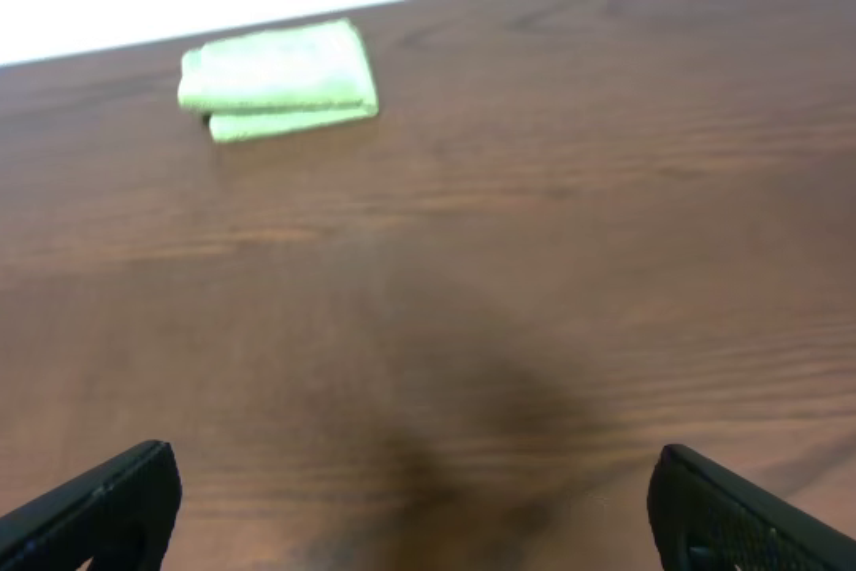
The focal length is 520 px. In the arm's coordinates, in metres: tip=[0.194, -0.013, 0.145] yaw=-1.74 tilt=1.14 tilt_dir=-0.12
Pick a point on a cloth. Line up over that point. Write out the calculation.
Cloth: at (279, 81)
Spot straight below the gripper: below the image
Error right in the image ≈ -0.121 m
Error up in the image ≈ 0.362 m
Image right, in the arm's axes = (cos(yaw), sin(yaw)) = (cos(-1.74), sin(-1.74)) = (-0.168, -0.986)
Image up, in the arm's axes = (-sin(yaw), cos(yaw)) = (0.986, -0.168)
Move = error right × image right + error up × image up = -0.121 × (-0.168, -0.986) + 0.362 × (0.986, -0.168) = (0.377, 0.058) m
Goal = tip + move = (0.194, -0.013) + (0.377, 0.058) = (0.571, 0.045) m
Distance to move = √(0.377² + 0.058²) = 0.381 m
Lined up before moving (within 0.02 m)? 0.381 ≥ 0.02, so no
